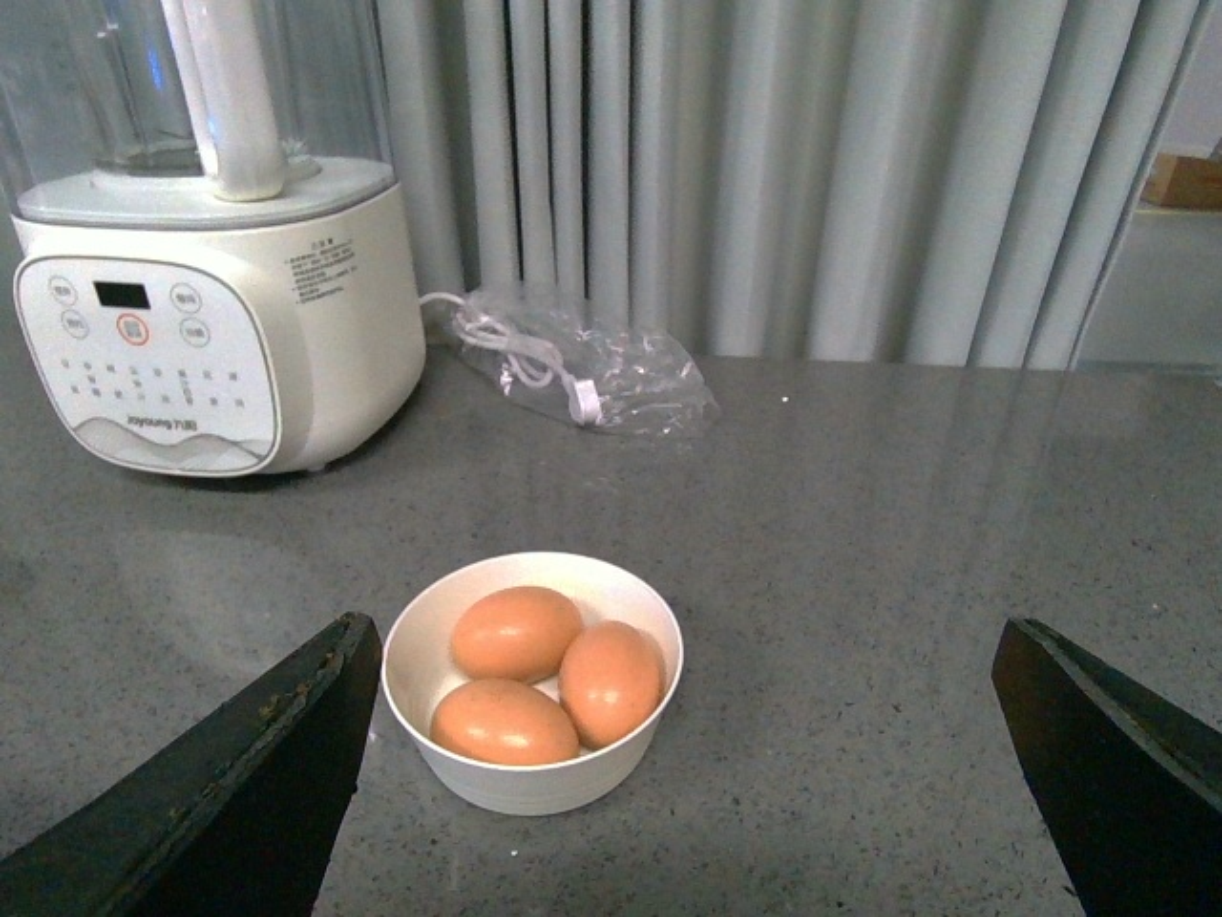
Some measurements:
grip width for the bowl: 116mm
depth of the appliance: 400mm
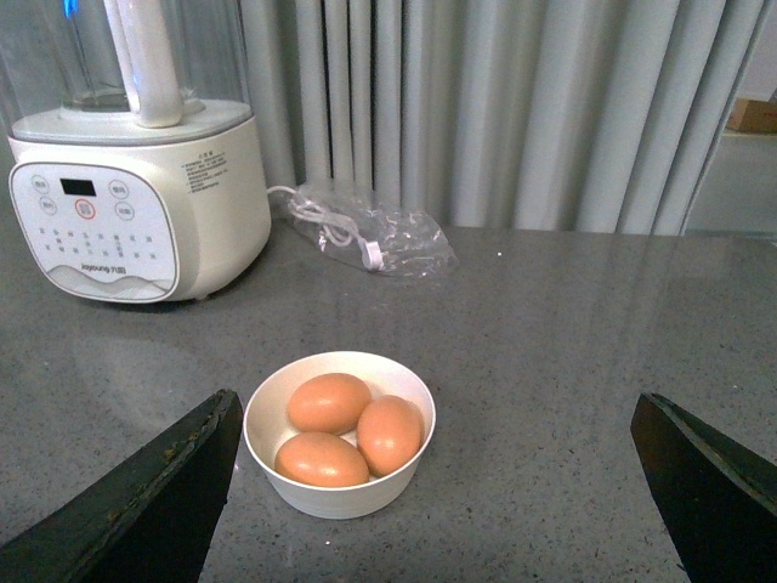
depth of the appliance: 406mm
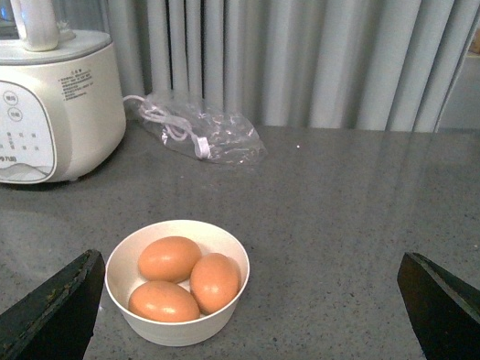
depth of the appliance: 398mm
